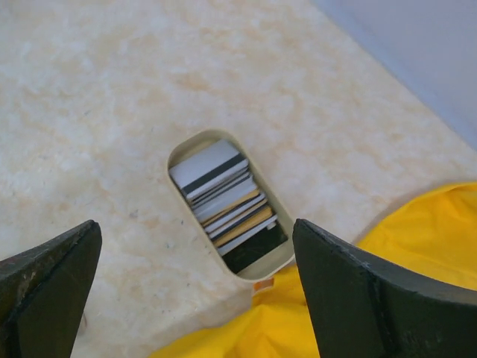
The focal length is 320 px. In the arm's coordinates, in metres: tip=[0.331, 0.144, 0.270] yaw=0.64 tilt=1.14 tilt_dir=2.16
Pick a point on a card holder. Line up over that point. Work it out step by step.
Card holder: pixel (252, 265)
Going straight down, the gripper lands at: (176, 254)
Gap right in the picture ≈ 0.092 m
Gap up in the picture ≈ -0.014 m
Picture right, in the arm's axes = (cos(yaw), sin(yaw)) = (cos(0.64), sin(0.64)) = (0.802, 0.597)
Picture up, in the arm's axes = (-sin(yaw), cos(yaw)) = (-0.597, 0.802)
Move = gap right × picture right + gap up × picture up = 0.092 × (0.802, 0.597) + (-0.014) × (-0.597, 0.802) = (0.082, 0.044) m
New position = tip + move = (0.331, 0.144) + (0.082, 0.044) = (0.413, 0.188) m
Distance to move = √(0.082² + 0.044²) = 0.093 m
Lined up already (within 0.02 m)? 0.093 ≥ 0.02, so no
